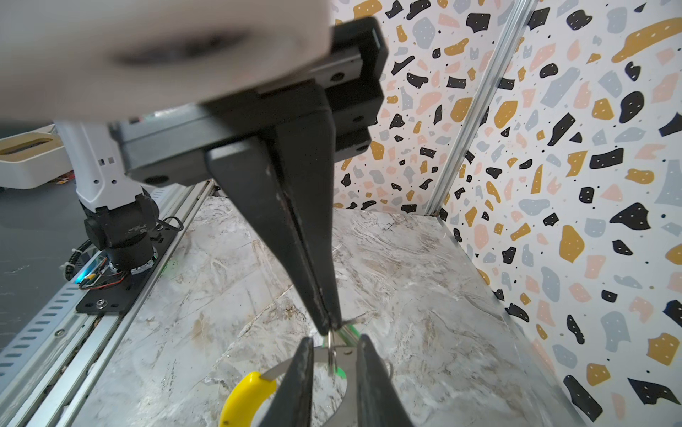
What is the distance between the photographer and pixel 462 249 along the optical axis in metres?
0.695

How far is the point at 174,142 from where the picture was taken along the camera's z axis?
78mm

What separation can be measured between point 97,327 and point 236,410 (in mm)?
403

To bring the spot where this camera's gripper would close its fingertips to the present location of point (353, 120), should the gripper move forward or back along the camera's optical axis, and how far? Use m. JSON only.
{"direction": "forward", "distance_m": 0.022}

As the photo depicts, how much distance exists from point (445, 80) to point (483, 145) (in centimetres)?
19.6

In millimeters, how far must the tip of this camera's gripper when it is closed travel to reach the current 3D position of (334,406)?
321

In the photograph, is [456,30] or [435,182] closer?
[456,30]

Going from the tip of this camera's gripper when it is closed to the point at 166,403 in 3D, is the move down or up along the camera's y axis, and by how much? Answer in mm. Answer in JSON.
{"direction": "down", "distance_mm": 183}

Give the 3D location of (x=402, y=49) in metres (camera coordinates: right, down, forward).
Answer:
(0.167, -0.380, 0.600)

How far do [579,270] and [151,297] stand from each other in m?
0.760

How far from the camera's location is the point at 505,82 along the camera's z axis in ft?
2.000

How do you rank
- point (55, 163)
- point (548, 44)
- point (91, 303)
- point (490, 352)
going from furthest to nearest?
point (55, 163)
point (548, 44)
point (490, 352)
point (91, 303)

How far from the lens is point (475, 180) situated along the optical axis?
2.243 ft

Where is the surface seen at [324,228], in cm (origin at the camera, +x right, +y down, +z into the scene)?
(-0.4, 0.6, 9.1)

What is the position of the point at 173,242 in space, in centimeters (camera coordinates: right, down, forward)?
(-35.1, 6.3, 51.7)

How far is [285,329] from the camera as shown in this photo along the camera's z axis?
1.356ft

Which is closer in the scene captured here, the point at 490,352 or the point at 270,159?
the point at 270,159

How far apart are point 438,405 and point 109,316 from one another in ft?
1.739

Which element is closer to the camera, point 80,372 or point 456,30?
point 80,372

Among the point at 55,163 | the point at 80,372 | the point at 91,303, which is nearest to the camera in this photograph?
the point at 80,372

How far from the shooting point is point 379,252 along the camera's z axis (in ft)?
2.009

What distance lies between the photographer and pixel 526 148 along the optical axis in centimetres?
54.4

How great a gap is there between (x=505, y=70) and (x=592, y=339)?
1.897 feet

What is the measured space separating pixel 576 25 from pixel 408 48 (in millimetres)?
318

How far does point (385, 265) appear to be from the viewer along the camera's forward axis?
576 millimetres

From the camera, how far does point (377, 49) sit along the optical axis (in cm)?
8.8

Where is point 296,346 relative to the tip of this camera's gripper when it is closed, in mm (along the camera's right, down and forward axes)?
(-64, 158, 301)
